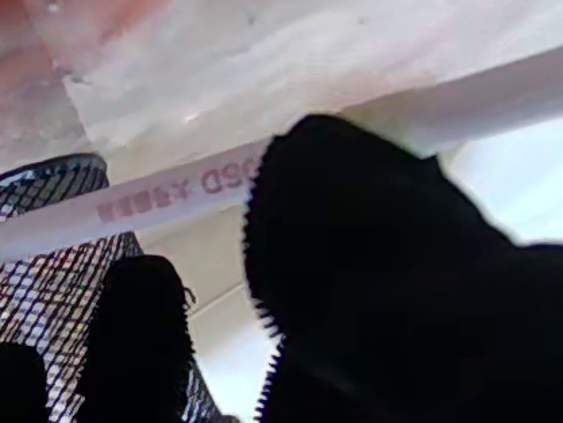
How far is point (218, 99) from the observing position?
24.5 centimetres

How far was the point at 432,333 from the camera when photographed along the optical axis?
0.07 meters

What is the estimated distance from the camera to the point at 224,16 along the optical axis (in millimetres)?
179

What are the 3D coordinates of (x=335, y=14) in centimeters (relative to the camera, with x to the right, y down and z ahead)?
(1.3, -5.5, 22.7)

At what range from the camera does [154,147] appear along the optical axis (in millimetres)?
260

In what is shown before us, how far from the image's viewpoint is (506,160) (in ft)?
2.08

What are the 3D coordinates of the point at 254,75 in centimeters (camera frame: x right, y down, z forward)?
(-1.0, -4.2, 24.1)

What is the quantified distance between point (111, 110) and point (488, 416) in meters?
0.15

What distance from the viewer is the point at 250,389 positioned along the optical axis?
45.8cm

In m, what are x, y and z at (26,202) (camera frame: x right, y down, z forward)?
(-0.072, -0.003, 0.202)

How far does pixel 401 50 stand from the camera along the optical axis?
12.78 inches

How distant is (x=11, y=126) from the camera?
0.547ft

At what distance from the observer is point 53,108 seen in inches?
6.82
